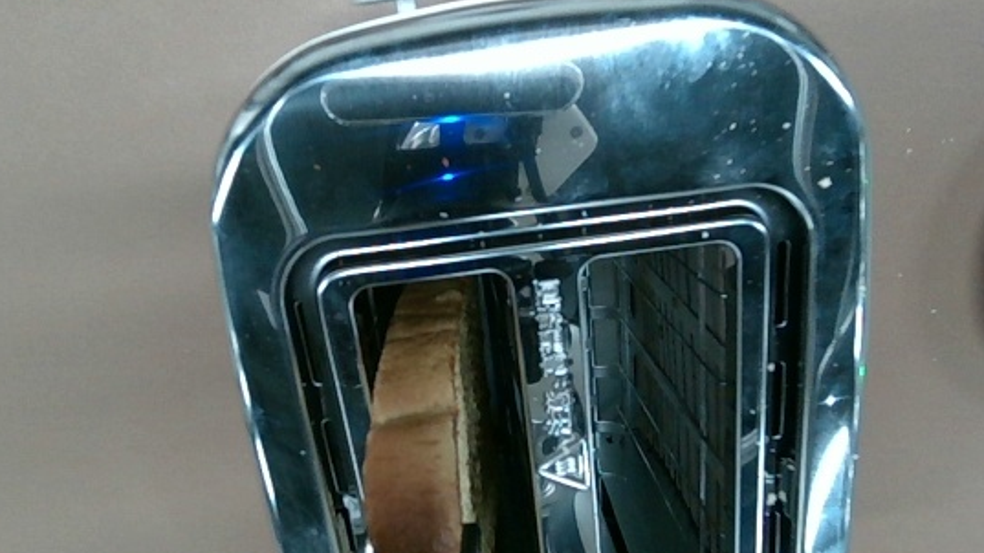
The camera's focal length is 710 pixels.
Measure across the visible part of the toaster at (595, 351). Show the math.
Physical span ≈ 15.0 cm
Edges: (232, 343), (864, 358)
Span in pixels = sqrt((864 - 232)^2 + (358 - 343)^2) = 632 px
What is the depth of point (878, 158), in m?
0.337
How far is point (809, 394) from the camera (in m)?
0.171
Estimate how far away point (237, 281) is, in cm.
15.7
